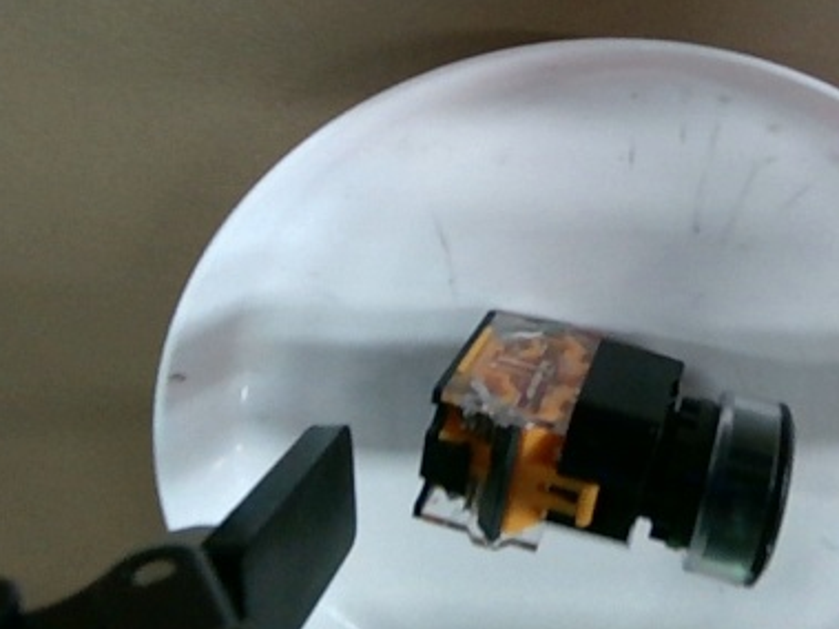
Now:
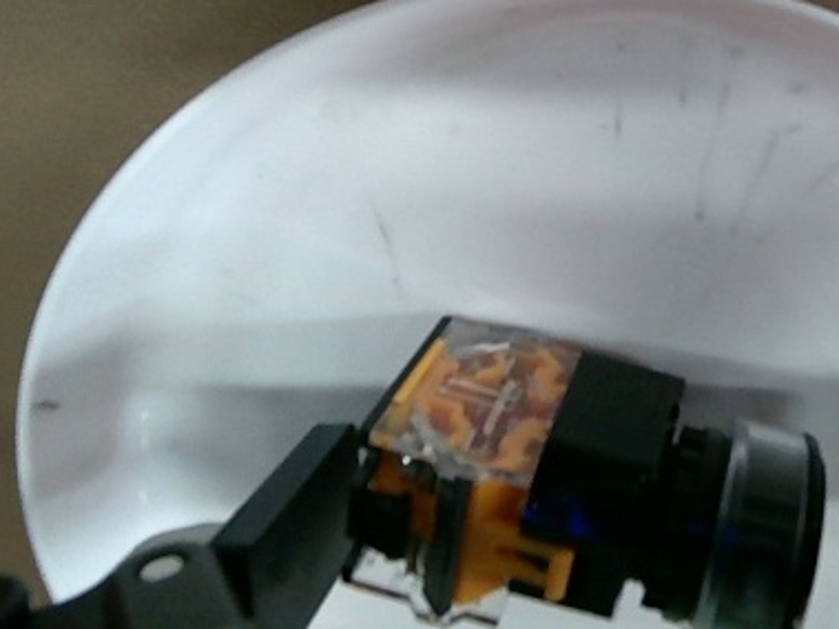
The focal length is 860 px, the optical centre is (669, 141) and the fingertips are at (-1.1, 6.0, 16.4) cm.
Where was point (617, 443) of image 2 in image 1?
[631, 405]
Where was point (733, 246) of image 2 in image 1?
[723, 253]
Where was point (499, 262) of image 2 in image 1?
[535, 265]
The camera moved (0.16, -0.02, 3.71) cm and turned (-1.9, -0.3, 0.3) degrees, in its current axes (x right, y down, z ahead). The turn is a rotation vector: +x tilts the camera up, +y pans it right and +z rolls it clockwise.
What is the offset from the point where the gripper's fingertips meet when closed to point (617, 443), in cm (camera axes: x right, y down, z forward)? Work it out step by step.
Same point in image 1: (631, 405)
Lens distortion: small
Corrected for the turn = (631, 405) rotated by (1.9, 0.3, -0.3) degrees = (637, 374)
Parallax in y = 374 − 443 = -69 px
Pixels from centre = 374 − 141 = 233 px
Depth = (focal length × move down − pixels from centre × move ahead) / parallax = (860 × (-0.02) − 233 × 3.71) / (-69) = (-17.2 − 864.43) / (-69) = -881.63 / (-69) = 12.8 cm
Right of the camera = (x − centre x) × depth / focal length = (617 − 669) × 12.8 / 860 = -0.8 cm
Down from the camera = (y − centre y) × depth / focal length = (443 − 141) × 12.8 / 860 = 4.5 cm
From the fingertips = (right, down, depth) − fingertips = (-0.8, 4.5, 12.8) − (-1.1, 6.0, 16.4) = (0.3, -1.5, -3.6) cm
Would closing now pinch that exact spot? no
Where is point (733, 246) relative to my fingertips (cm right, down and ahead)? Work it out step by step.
Same point in image 1: (723, 253)
Lens distortion: small, but the shift is too small to rely on once the turn is undone
Estimated depth ≈ 14.4 cm
Right of the camera = (x − centre x) × depth / focal length = (733 − 669) × 14.4 / 860 = 1.1 cm
Down from the camera = (y − centre y) × depth / focal length = (246 − 141) × 14.4 / 860 = 1.8 cm
From the fingertips = (right, down, depth) − fingertips = (1.1, 1.8, 14.4) − (-1.1, 6.0, 16.4) = (2.2, -4.2, -2.0) cm
Would closing now pinch that exact spot? no
